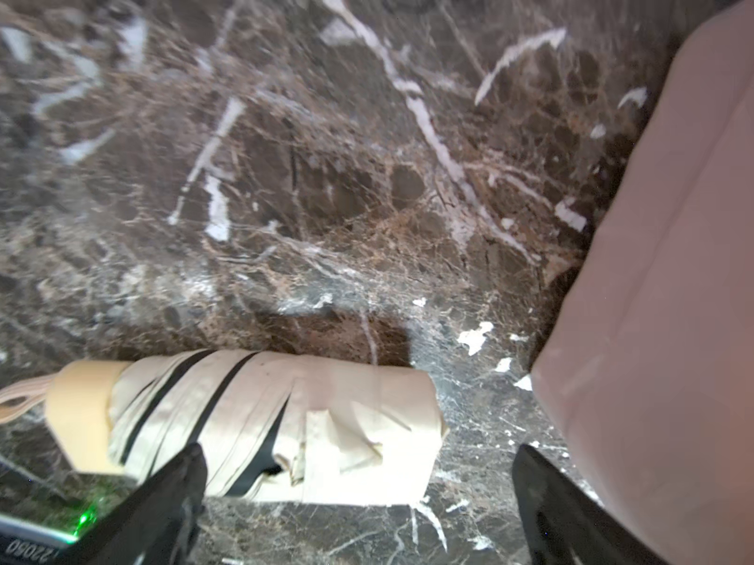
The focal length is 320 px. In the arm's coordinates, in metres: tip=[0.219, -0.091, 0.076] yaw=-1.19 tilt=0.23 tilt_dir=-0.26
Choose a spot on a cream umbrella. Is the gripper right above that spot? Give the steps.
Cream umbrella: at (332, 415)
Going straight down, the gripper lands at: (348, 402)
Offset right in the picture ≈ -0.006 m
Offset up in the picture ≈ -0.002 m
Picture right, in the arm's axes = (cos(yaw), sin(yaw)) = (cos(-1.19), sin(-1.19)) = (0.372, -0.928)
Picture up, in the arm's axes = (-sin(yaw), cos(yaw)) = (0.928, 0.372)
Move = offset right × picture right + offset up × picture up = -0.006 × (0.372, -0.928) + (-0.002) × (0.928, 0.372) = (-0.004, 0.005) m
New position = tip + move = (0.219, -0.091) + (-0.004, 0.005) = (0.215, -0.086) m
Length of the move = √((-0.004)² + 0.005²) = 0.006 m
Lined up (within 0.02 m)? 0.006 < 0.02, so yes
